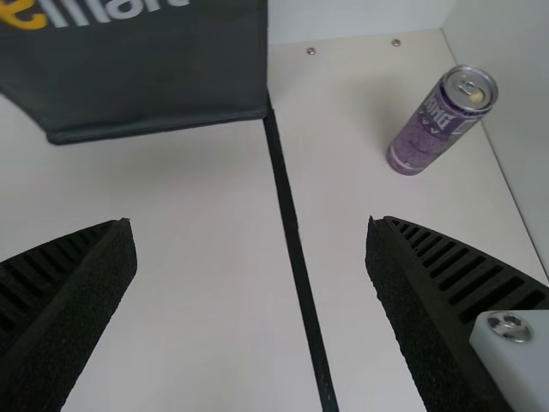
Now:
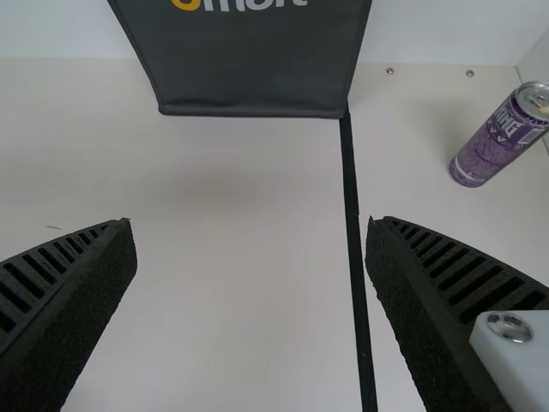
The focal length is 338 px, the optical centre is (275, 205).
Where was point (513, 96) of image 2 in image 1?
[441, 85]
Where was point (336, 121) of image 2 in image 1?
[260, 121]
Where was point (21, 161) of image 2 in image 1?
out of view
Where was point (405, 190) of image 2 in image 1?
[343, 191]
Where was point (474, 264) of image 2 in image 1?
on the gripper
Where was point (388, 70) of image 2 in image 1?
[309, 51]
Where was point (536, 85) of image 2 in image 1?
[464, 68]
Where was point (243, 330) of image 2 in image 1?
[191, 385]
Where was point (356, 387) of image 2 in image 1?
out of view
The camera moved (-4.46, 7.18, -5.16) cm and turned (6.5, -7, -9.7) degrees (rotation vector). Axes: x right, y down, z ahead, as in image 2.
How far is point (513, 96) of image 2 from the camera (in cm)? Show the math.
Match in image 1: (441, 85)
Lens distortion: small
With the camera's turn undone = (441, 85) rotated by (-6.5, 7, 9.7) degrees = (506, 153)
Parallax in y = 153 - 96 = 57 px
Pixels from centre = 153 - 205 = -52 px
Depth = (focal length · move down - pixels from centre · move ahead) / parallax = (338 · 7.18 - (-52) · (-5.16)) / 57 = (2426.84 - 268.32) / 57 = 2158.52 / 57 = 37.9 cm
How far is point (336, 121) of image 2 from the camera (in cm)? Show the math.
Match in image 1: (260, 121)
Lens distortion: small
With the camera's turn undone = (260, 121) rotated by (-6.5, 7, 9.7) degrees = (312, 163)
Parallax in y = 163 - 121 = 42 px
Pixels from centre = 163 - 205 = -42 px
Depth = (focal length · move down - pixels from centre · move ahead) / parallax = (338 · 7.18 - (-42) · (-5.16)) / 42 = (2426.84 - 216.72) / 42 = 2210.12 / 42 = 52.6 cm
